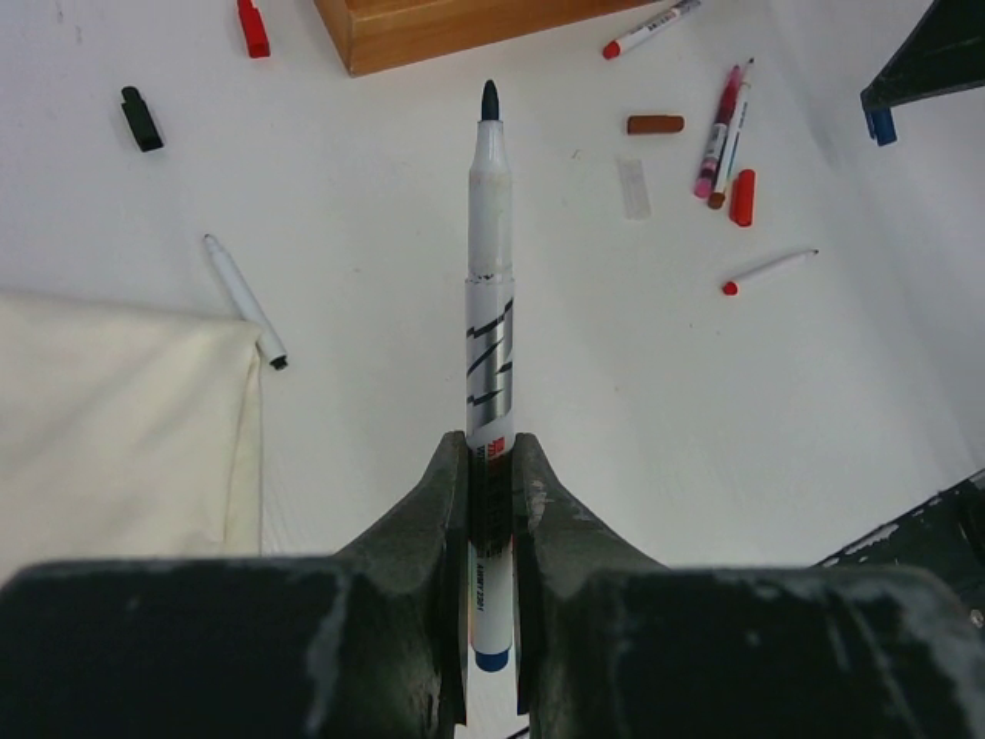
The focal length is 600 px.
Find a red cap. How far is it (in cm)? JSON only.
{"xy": [744, 188], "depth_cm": 41.7}
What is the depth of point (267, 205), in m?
0.34
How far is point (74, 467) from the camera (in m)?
0.28
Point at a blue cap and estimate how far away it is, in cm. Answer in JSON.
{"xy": [490, 662], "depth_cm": 14.3}
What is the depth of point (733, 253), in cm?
41.3
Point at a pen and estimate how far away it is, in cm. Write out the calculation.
Position in the image: (268, 342)
Edge pixels: (207, 234), (283, 366)
Size in pixels = sqrt((283 - 207)^2 + (366 - 234)^2) = 152 px
Actual size: about 8.4 cm
Depth = focal length * actual size / size in pixels = 600 * 8.4 / 152 = 33.2 cm
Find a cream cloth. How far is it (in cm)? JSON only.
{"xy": [131, 407], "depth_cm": 28.7}
